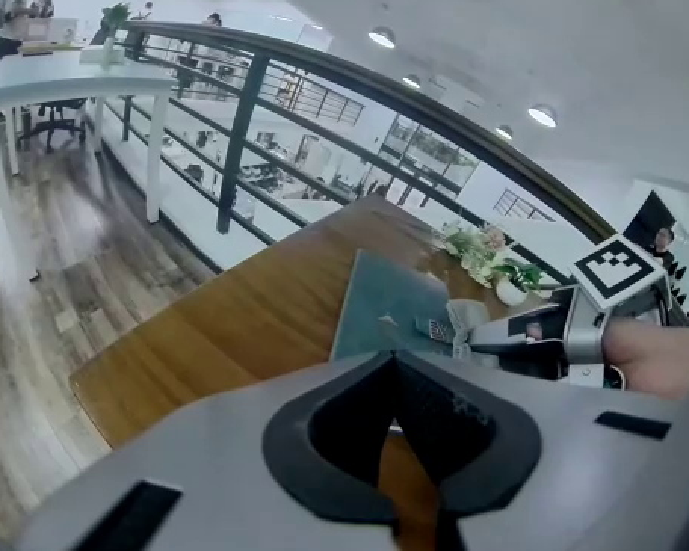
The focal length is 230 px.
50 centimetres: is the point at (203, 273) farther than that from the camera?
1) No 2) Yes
2) Yes
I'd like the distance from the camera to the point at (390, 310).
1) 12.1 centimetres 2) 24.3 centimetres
2) 24.3 centimetres
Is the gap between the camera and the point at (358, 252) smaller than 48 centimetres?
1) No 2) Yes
2) Yes
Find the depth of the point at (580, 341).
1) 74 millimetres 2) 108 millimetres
2) 108 millimetres
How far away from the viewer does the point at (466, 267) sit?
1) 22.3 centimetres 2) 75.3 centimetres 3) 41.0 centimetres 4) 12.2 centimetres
3) 41.0 centimetres
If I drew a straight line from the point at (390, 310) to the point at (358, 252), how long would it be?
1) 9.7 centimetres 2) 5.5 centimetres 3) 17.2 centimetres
1) 9.7 centimetres
